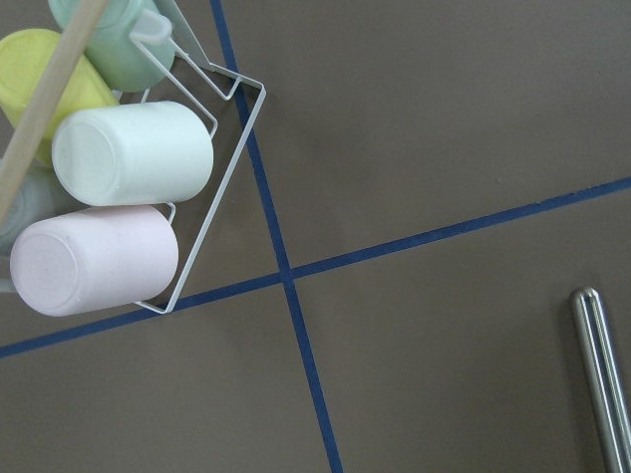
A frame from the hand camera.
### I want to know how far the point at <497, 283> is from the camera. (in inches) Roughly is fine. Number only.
16

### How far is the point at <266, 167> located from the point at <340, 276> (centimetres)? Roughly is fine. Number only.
12

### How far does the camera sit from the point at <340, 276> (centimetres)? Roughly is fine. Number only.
42

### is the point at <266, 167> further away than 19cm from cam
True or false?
True.

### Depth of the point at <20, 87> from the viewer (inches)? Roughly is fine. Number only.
11

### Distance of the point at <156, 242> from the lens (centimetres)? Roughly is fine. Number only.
32

